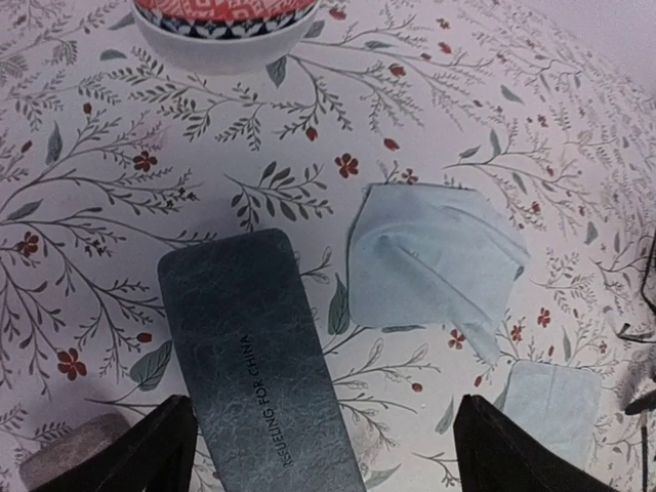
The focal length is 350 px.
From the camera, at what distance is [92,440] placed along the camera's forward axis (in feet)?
0.387

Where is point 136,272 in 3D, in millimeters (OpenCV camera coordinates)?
(-104, 17, 174)

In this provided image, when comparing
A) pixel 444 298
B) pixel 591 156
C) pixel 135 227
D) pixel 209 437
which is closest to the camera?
pixel 209 437

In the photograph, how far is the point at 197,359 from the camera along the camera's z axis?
142mm

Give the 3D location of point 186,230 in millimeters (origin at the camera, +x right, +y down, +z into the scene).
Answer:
(-78, -6, 186)

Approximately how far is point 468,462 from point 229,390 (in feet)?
0.341

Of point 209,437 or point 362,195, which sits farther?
point 362,195

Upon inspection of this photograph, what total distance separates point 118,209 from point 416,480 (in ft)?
0.817

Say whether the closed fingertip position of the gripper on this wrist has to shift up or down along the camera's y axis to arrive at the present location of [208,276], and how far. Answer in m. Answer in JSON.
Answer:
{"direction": "up", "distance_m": 0.036}

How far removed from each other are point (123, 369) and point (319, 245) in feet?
0.437

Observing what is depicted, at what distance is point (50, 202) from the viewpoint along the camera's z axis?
167 millimetres

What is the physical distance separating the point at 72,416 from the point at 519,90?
0.453 meters

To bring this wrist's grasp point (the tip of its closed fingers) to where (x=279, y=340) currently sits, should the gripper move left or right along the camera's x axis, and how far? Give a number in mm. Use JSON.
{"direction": "left", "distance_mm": 21}

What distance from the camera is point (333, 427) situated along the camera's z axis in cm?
14.9

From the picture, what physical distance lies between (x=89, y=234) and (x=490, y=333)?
266 millimetres

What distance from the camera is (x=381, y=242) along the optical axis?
21.1cm

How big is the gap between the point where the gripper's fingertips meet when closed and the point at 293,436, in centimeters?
6.4

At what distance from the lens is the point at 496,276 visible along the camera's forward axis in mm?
233

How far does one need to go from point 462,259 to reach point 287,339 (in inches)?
5.37

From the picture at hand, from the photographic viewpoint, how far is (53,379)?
145mm

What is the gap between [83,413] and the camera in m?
0.146

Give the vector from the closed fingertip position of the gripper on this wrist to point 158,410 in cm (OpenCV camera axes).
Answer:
(-4.5, -0.6, -1.4)

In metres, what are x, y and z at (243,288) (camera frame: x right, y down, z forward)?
(-0.037, 0.021, 0.155)

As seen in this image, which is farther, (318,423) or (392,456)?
(392,456)

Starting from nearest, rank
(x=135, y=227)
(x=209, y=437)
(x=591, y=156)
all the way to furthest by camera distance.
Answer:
(x=209, y=437)
(x=135, y=227)
(x=591, y=156)

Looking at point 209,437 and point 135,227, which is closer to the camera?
point 209,437

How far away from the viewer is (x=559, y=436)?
22.0 cm
